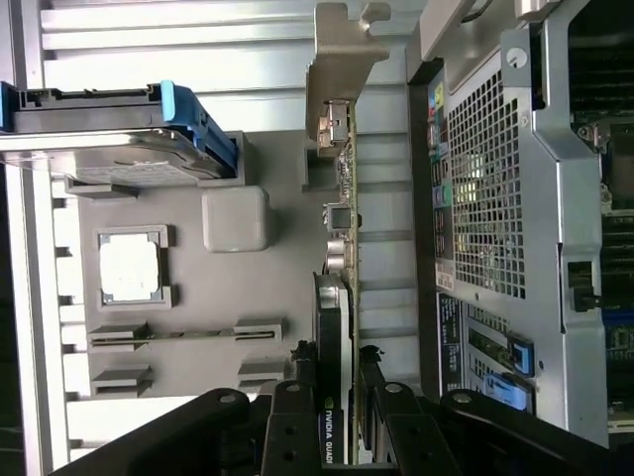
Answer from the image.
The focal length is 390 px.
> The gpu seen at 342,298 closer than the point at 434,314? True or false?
True
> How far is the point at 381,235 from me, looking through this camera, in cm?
32.0 cm.
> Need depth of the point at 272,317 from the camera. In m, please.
It's roughly 0.316 m from the lens.
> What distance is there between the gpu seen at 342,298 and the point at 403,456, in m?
It comes to 0.068 m.
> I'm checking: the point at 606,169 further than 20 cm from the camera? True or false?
True
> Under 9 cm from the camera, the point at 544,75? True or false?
False
